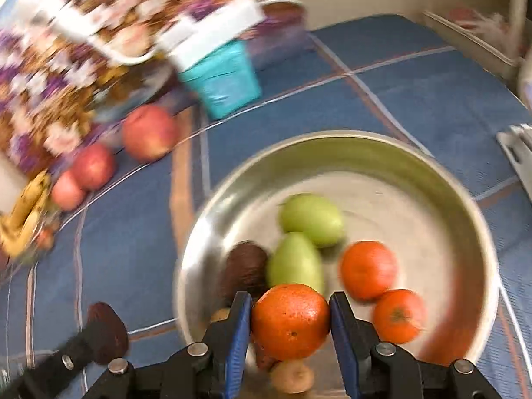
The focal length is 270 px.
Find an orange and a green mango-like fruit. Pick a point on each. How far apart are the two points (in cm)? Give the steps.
Orange: pixel (289, 319), depth ≈ 10.3 cm
Green mango-like fruit: pixel (314, 215), depth ≈ 18.0 cm
Offset across the image ≈ 4.9 cm
Depth offset = 18.0 − 10.3 = 7.7 cm
Distance = √(offset across the image² + depth offset²) = √(4.9² + 7.7²) = 9.1 cm
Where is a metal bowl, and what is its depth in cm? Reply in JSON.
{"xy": [396, 198], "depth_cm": 20.3}
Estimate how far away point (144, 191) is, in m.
0.296
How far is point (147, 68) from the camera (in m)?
0.291
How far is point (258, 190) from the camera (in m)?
0.231
